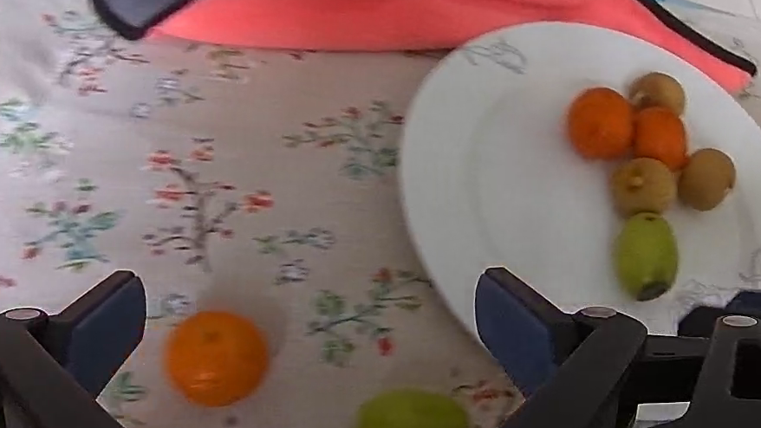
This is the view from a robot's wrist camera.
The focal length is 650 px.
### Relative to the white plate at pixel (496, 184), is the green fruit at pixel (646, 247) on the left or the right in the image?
Right.

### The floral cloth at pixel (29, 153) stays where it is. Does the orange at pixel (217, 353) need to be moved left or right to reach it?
Left.

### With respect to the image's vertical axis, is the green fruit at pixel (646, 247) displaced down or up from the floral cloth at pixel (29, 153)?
Down.

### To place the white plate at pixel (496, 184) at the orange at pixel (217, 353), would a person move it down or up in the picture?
Down.

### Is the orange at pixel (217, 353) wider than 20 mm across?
Yep.

